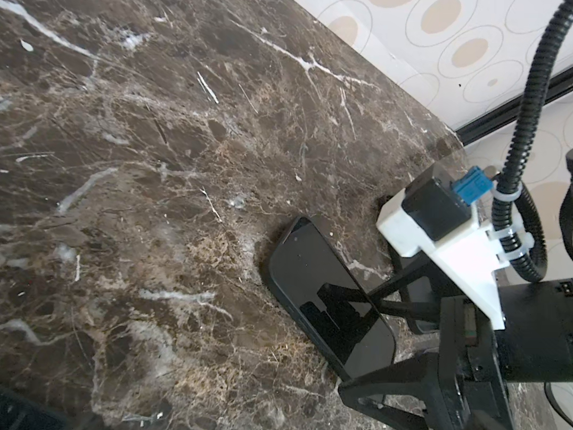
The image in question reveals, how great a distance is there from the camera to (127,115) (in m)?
0.225

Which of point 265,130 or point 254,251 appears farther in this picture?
point 265,130

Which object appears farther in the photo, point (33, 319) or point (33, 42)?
point (33, 42)

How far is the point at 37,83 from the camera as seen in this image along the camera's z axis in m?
0.192

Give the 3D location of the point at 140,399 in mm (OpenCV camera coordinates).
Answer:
(-72, 85, 172)

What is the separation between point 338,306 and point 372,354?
1.99 inches

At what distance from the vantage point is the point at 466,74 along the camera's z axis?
675mm

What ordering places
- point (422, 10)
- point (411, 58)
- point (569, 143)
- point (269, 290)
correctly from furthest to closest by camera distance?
1. point (569, 143)
2. point (411, 58)
3. point (422, 10)
4. point (269, 290)

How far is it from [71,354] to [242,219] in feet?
0.440

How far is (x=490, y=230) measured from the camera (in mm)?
198

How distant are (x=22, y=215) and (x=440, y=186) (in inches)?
8.58

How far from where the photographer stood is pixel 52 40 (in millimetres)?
208

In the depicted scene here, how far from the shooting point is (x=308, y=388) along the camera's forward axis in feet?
0.811

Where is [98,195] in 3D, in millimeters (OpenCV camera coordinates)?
(-103, -10, 194)

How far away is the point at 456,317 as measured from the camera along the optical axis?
0.718 ft

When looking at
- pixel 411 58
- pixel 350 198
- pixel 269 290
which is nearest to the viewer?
pixel 269 290

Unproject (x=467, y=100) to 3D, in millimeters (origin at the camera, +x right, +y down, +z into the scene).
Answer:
(363, -213, 735)

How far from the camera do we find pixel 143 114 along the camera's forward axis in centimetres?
23.4

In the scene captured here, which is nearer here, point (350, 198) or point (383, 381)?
point (383, 381)

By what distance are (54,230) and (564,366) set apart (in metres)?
0.280

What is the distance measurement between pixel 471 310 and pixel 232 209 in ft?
0.549

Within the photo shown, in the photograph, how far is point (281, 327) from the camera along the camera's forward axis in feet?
0.819

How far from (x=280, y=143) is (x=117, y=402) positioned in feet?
0.741
